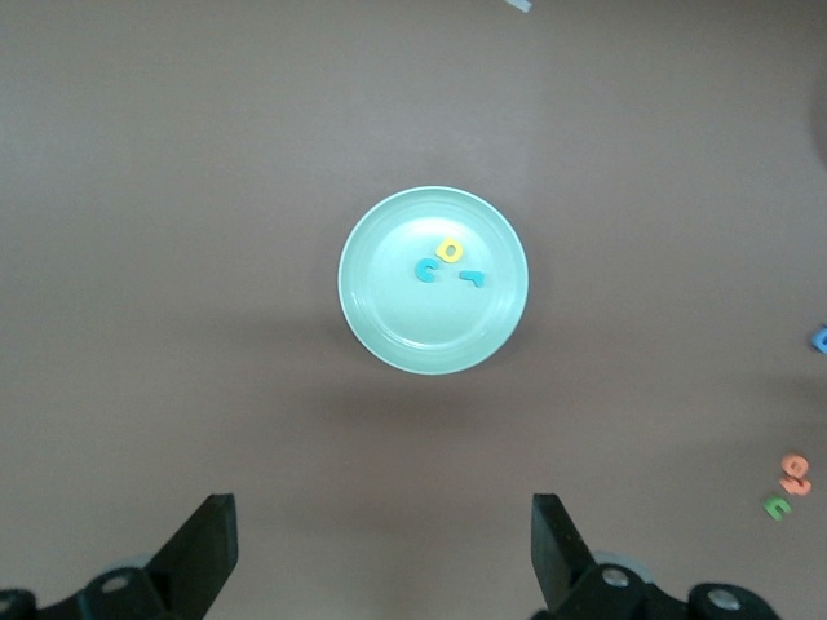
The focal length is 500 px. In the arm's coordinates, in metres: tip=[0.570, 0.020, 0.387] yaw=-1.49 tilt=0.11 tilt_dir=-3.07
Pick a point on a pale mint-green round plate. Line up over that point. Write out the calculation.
Pale mint-green round plate: pixel (432, 313)
Where the gripper would land: (408, 301)
Error right in the image ~ 0.026 m
Error up in the image ~ -0.013 m
Image right, in the arm's axes = (cos(yaw), sin(yaw)) = (cos(-1.49), sin(-1.49)) = (0.081, -0.997)
Image up, in the arm's axes = (-sin(yaw), cos(yaw)) = (0.997, 0.081)
Move = error right * image right + error up * image up = 0.026 * (0.081, -0.997) + (-0.013) * (0.997, 0.081) = (-0.011, -0.027) m
Target = tip + move = (0.570, 0.020) + (-0.011, -0.027) = (0.559, -0.007) m
Distance to move = sqrt((-0.011)**2 + (-0.027)**2) = 0.029 m
Lined up before the move (within 0.02 m)? 0.029 >= 0.02, so no
